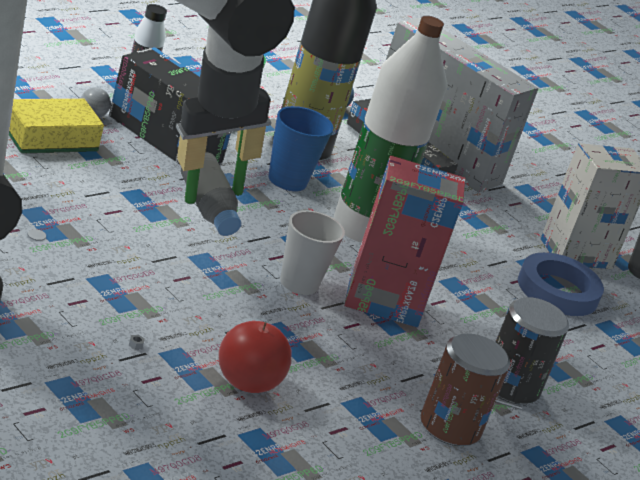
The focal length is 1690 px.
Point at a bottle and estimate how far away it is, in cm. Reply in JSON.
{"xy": [216, 197], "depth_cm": 197.8}
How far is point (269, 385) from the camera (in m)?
1.87
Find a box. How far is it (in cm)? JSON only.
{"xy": [405, 241], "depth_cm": 204.0}
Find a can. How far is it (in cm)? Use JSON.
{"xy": [464, 389], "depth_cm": 186.9}
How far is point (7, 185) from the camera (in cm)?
177.9
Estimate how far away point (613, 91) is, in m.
2.89
